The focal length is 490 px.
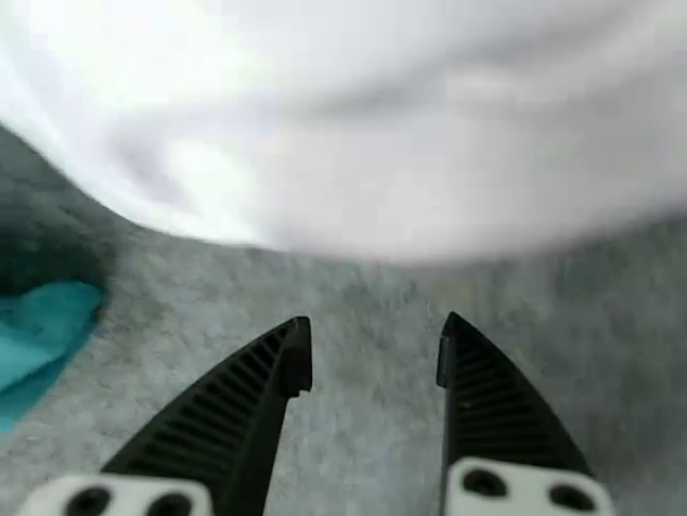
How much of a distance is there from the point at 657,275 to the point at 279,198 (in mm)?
121

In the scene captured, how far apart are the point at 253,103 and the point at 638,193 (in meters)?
0.115

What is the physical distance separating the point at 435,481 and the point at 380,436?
0.104ft

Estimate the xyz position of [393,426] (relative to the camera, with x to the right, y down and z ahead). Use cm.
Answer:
(1.8, 6.2, 18.3)

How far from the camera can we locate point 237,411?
0.312 feet

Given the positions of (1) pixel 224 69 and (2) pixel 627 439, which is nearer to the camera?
(1) pixel 224 69

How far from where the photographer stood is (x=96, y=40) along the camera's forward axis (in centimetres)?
12.3

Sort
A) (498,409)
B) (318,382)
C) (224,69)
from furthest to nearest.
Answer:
(318,382) > (224,69) > (498,409)

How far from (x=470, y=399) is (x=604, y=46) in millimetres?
98

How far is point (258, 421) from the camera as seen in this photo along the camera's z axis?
0.095 metres

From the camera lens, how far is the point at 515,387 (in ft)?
0.331

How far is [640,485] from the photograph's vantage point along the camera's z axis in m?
0.201

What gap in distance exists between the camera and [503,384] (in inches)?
4.02

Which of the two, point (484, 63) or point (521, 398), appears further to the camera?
point (484, 63)

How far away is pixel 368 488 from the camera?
197mm

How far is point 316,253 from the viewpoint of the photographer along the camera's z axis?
152mm

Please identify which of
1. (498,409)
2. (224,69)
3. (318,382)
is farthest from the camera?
(318,382)

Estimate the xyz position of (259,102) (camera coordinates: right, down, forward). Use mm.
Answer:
(-23, -42, 132)

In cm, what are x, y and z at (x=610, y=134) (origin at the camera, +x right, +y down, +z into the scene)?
(7.4, -3.4, 14.0)

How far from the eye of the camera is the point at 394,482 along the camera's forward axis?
0.195 m

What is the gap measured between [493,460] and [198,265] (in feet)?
0.339

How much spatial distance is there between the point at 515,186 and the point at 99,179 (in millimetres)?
120

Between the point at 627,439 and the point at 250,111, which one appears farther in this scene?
the point at 627,439
